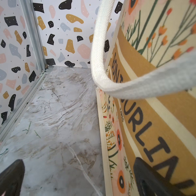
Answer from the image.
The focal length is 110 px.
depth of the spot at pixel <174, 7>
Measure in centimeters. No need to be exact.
~8 centimeters
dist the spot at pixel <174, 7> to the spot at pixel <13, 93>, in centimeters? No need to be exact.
~42 centimeters
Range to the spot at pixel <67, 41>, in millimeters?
~450 millimeters
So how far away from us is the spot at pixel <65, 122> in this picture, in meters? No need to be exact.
~0.28 meters
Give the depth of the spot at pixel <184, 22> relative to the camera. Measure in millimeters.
~73 millimeters
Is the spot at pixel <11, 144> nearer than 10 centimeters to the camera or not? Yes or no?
No
